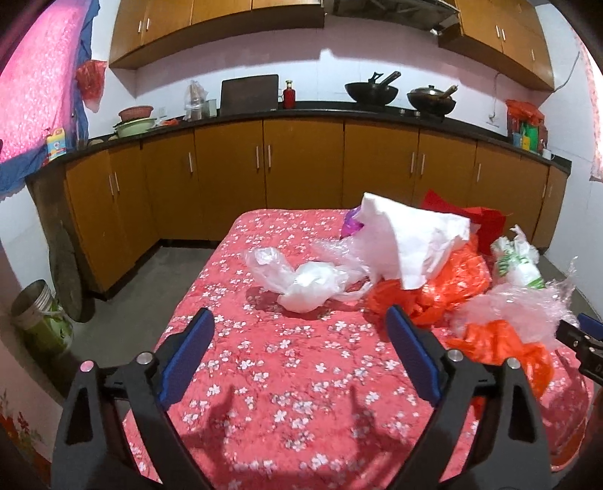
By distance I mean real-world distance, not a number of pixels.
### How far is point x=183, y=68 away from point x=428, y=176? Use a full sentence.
distance from point x=183, y=68 to point x=428, y=176 is roughly 189.3 centimetres

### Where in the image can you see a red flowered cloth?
x=286, y=362

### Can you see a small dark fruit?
no

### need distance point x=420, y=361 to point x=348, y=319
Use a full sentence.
The segment joining point x=420, y=361 and point x=348, y=319 has a length of 16.4 centimetres.

